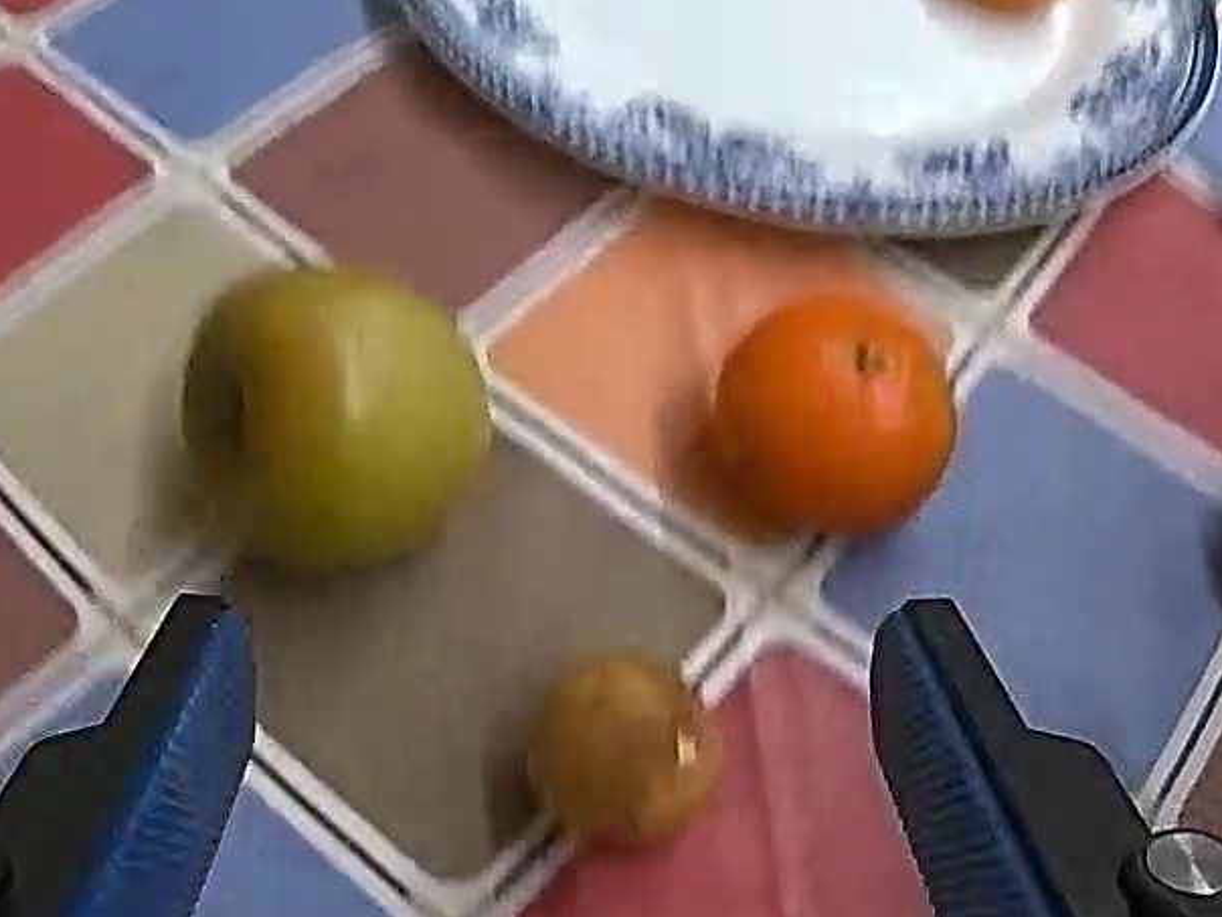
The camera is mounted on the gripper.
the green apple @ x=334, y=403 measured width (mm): 46
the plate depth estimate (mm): 283
